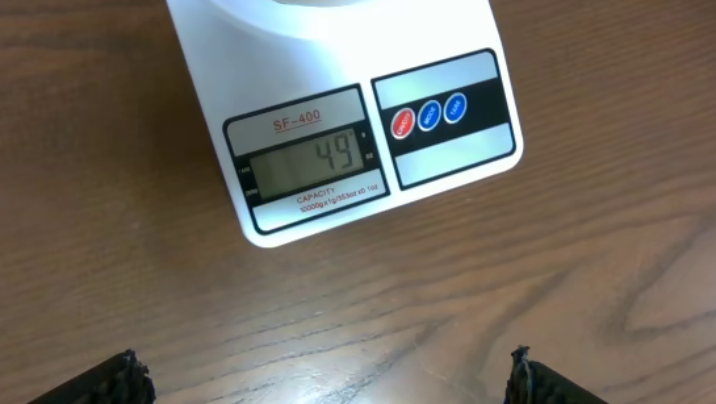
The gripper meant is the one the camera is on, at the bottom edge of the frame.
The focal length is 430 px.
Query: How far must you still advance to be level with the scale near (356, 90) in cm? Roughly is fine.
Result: 14
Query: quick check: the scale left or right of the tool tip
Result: right
